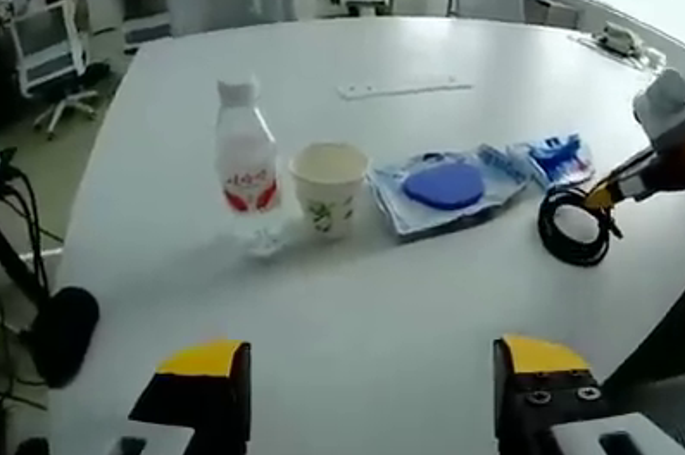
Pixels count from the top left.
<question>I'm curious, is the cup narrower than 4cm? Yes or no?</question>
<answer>no</answer>
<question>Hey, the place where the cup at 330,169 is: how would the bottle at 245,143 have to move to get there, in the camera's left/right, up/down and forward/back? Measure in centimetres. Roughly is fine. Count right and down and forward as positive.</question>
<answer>(5, 2, 10)</answer>
